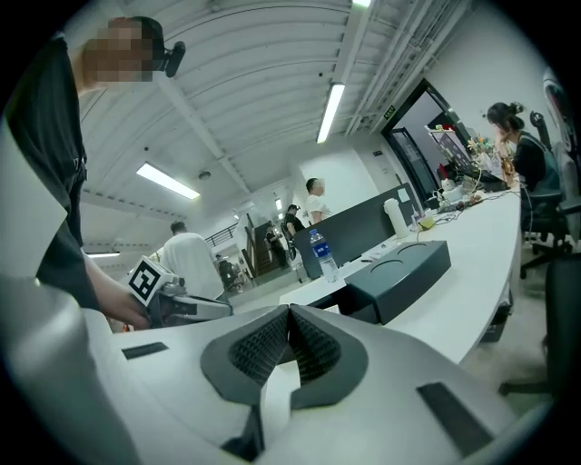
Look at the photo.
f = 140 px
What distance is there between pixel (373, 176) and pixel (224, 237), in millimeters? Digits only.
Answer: 4233
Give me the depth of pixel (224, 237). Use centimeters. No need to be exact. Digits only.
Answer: 377
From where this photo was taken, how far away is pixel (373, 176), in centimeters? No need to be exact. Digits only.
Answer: 276
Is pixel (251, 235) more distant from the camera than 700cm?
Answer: No
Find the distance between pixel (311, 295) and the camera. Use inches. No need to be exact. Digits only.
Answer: 20
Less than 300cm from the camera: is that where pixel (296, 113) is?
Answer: Yes
